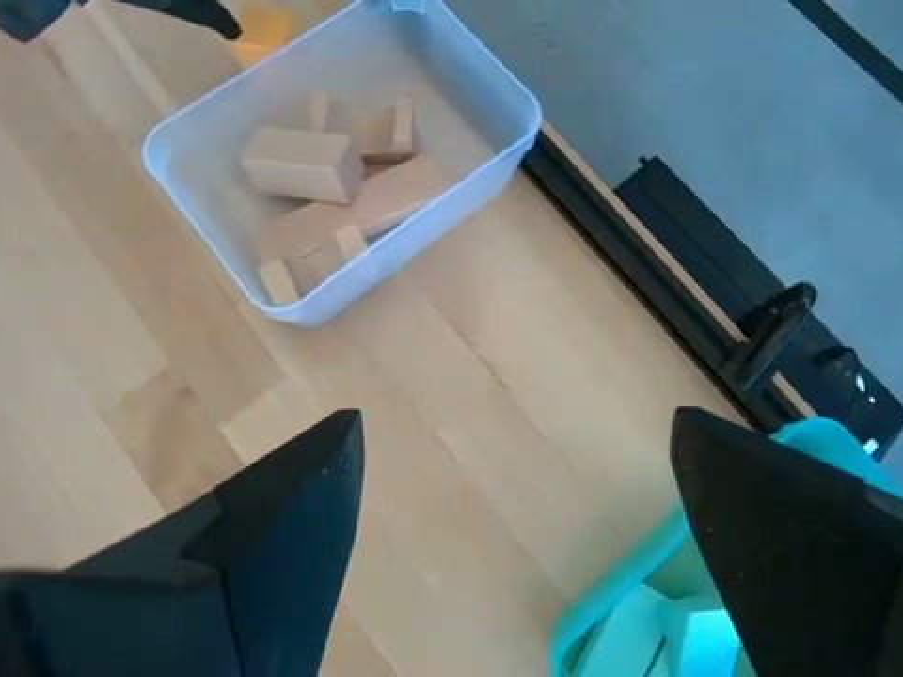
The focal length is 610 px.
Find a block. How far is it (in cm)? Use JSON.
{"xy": [303, 166], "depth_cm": 34.6}
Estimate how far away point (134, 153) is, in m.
0.382
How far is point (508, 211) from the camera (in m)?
0.383
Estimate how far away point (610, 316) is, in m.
0.369
